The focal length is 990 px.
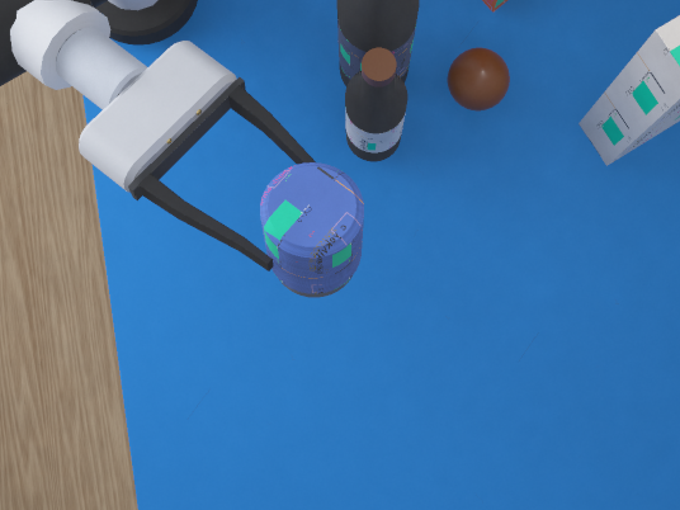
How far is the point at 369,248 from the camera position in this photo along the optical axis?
1062mm

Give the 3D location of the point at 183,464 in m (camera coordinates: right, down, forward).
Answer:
(-0.162, 0.217, 1.032)

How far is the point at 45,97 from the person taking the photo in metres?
2.055

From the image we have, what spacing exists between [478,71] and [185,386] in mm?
448

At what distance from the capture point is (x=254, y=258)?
766mm

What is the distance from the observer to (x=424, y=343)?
3.434ft

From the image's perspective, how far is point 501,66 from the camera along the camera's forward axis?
1029mm

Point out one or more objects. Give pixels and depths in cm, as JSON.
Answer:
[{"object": "bottle", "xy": [376, 107], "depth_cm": 91.1}, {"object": "jar", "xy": [312, 227], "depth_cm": 71.9}]

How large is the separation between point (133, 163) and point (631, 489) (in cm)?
61.3

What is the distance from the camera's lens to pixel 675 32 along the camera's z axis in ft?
2.626

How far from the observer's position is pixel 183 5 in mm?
1068

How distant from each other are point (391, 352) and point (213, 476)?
224mm

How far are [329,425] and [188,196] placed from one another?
288 mm

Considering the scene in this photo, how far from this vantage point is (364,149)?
40.48 inches

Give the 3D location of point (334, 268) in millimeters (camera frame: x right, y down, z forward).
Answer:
(-4, 10, 748)
